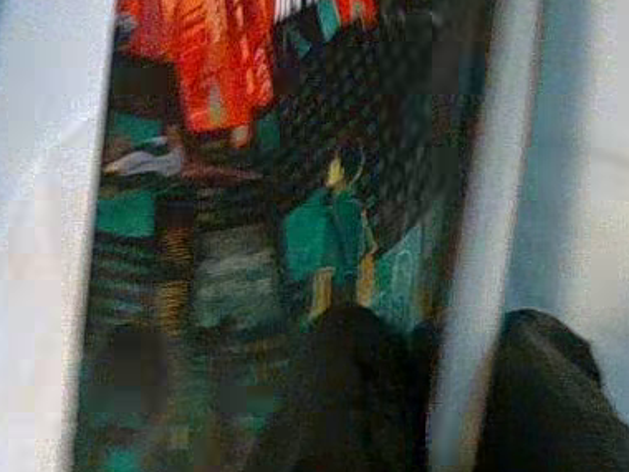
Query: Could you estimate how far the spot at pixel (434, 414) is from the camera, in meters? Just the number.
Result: 0.069
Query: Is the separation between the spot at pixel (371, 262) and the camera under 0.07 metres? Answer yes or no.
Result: No.
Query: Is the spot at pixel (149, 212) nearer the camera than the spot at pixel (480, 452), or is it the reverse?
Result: spot at pixel (480, 452)
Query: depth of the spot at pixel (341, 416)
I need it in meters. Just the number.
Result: 0.063
